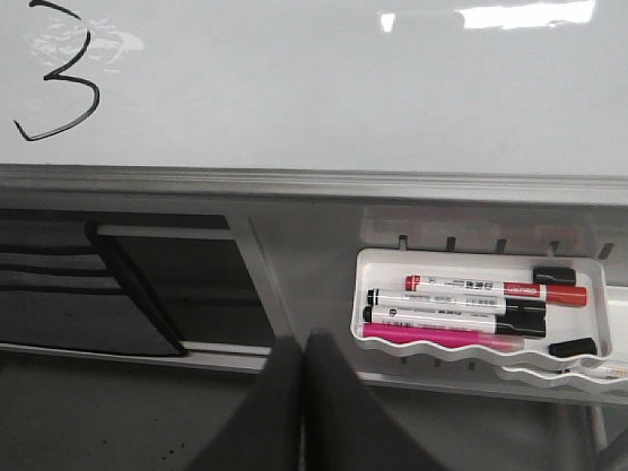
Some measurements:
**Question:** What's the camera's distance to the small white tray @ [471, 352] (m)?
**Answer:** About 0.445 meters.

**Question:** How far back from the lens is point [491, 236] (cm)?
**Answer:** It's roughly 45.3 centimeters from the lens.

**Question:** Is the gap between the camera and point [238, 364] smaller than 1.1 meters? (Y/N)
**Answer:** Y

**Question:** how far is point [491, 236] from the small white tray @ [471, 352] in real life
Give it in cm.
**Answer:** About 9.5 centimeters, straight-line.

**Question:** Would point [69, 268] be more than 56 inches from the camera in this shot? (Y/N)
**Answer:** N

